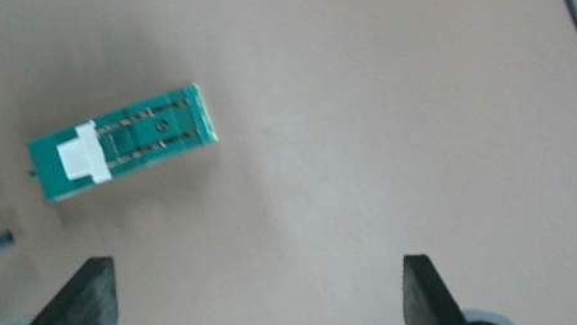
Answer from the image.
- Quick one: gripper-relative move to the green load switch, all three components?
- Left by 121mm, up by 2mm, forward by 167mm
